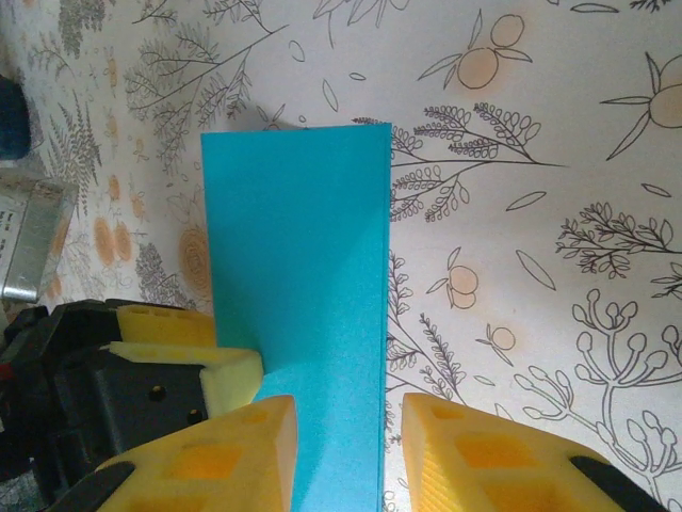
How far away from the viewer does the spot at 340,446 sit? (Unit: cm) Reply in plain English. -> The distance between the lens and the spot at 340,446 is 17.3 cm.
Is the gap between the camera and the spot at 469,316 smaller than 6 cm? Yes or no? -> No.
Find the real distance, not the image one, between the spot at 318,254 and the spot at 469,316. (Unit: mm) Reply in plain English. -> The distance of the spot at 318,254 from the spot at 469,316 is about 61 mm.
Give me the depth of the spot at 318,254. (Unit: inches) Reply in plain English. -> The spot at 318,254 has a depth from the camera of 6.3 in.
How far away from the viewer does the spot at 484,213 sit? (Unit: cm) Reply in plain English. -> Along the camera's viewing axis, the spot at 484,213 is 11.9 cm out.
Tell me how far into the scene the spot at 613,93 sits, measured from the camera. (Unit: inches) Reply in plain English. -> Looking through the camera, the spot at 613,93 is about 3.7 in away.
